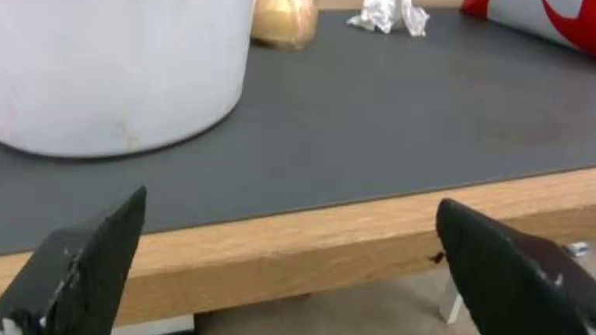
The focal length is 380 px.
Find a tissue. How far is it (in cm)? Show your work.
Location: (390, 9)
Edges: (363, 0), (425, 12)
Apparent size = sqrt((425 - 363)**2 + (12 - 0)**2) = 63 px
Real size ~ 7.6 cm
Distance = focal length * real size / apparent size = 380 * 7.6 / 63 = 45.8 cm
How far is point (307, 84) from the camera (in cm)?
33.5
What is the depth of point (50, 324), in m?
0.077
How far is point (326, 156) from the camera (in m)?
0.243
